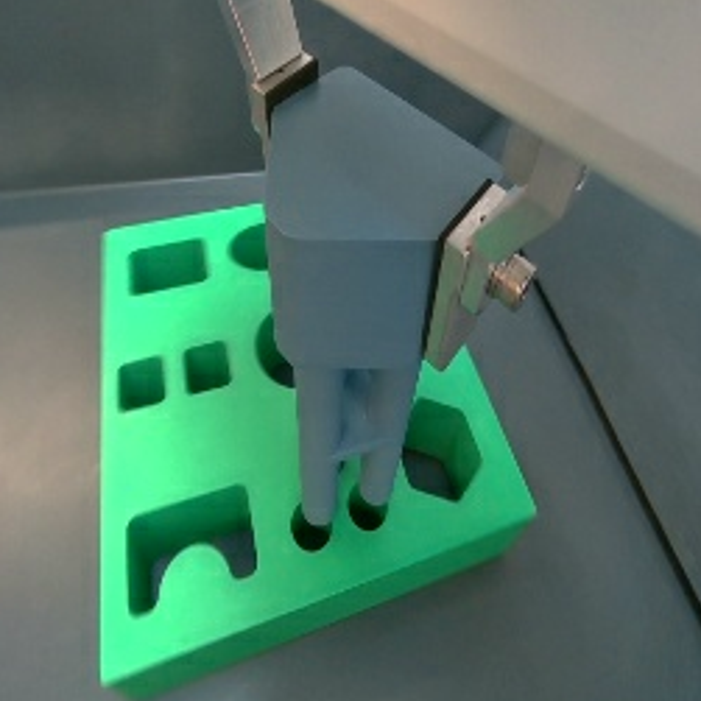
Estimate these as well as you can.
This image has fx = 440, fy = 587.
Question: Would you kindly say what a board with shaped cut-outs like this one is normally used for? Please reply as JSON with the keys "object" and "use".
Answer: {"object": "board with shaped cut-outs", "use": "fitting matching shaped pieces into its holes"}

Question: Which is at less depth: the prongs at (378, 470) or the point at (124, 434)? Answer in JSON.
Answer: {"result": "prongs at (378, 470)"}

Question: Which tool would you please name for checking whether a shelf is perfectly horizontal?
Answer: A spirit level

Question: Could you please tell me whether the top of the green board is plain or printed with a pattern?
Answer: The top of the green board is plain, with no printed pattern.

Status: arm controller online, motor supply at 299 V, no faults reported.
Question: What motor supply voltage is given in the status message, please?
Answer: The motor supply is at 299 V.

Question: Compare the depth of the point at (227, 224) and the point at (272, 657); which is closer to the camera? Answer in JSON.
Answer: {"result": "point at (272, 657)"}

Question: So is the point at (113, 579) further from the camera than 5.4 inches, would you say? Answer in JSON.
Answer: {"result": true}

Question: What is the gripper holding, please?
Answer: It is holding a blue-grey block with prongs pointing downwards.

